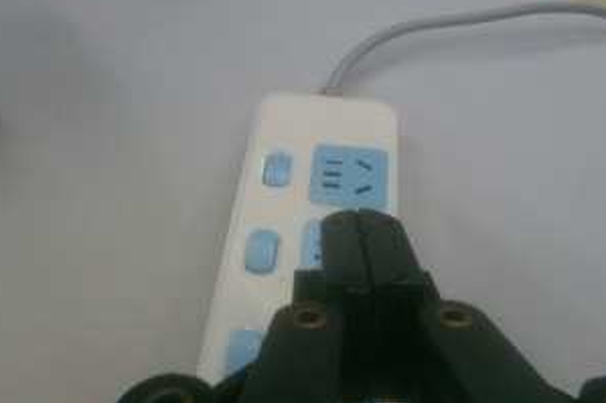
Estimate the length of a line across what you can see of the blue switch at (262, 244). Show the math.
Physical span: about 1.9 cm
Endpoints: (258, 273), (265, 229)
Span in the image = sqrt((265 - 258)^2 + (273 - 229)^2) = 45 px
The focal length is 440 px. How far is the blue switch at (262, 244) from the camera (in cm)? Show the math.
Depth = focal length * physical span / span in the image = 440 * 1.9 / 45 = 18.6 cm
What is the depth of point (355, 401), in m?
0.082
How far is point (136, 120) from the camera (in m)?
0.245
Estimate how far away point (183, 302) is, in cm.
19.4
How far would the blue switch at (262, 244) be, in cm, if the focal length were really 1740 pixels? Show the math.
Depth = focal length * physical span / span in the image = 1740 * 1.9 / 45 = 73.5 cm
